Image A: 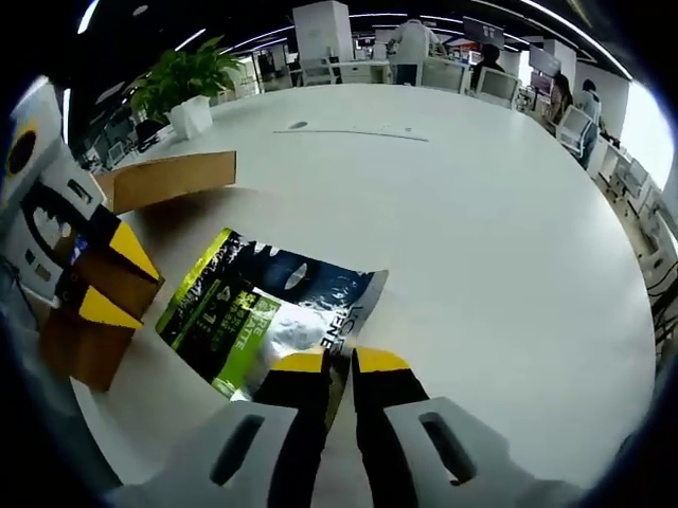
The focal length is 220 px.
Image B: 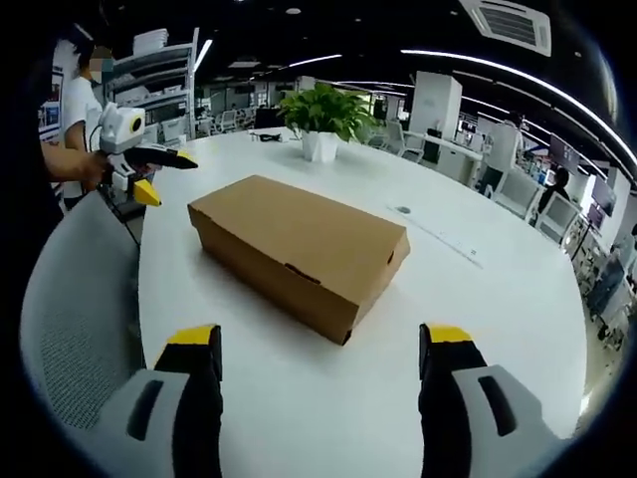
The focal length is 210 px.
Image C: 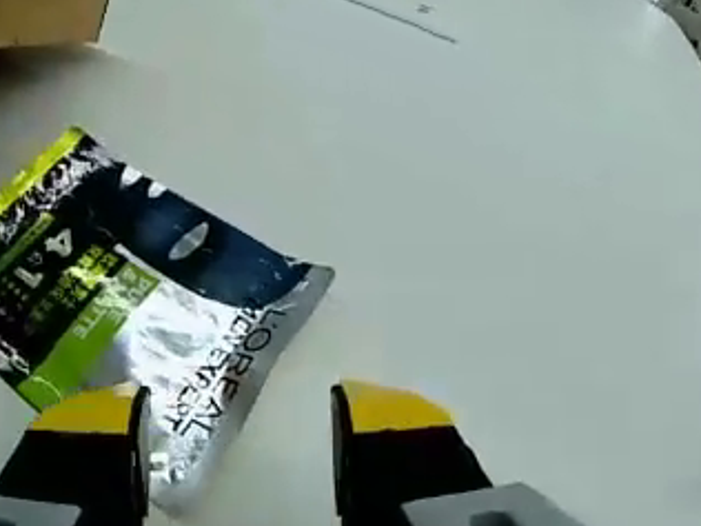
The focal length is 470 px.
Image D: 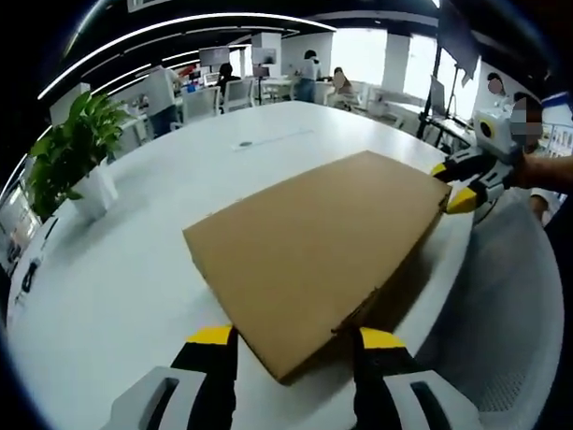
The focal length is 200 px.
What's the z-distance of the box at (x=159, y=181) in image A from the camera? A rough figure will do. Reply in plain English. Roughly 5 in.
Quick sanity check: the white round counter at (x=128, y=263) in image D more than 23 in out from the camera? No
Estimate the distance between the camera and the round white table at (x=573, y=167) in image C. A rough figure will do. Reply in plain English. 12 in, roughly.
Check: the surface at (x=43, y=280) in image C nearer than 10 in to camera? Yes
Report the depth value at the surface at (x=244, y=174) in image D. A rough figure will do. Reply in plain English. The surface at (x=244, y=174) in image D sits about 17 in away.
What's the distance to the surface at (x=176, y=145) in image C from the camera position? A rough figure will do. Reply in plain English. Around 9 in.
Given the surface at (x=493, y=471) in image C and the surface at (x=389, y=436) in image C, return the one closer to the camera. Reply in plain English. I'd say the surface at (x=389, y=436) in image C.
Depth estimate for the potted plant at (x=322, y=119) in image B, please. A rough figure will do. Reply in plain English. The depth is 27 in.
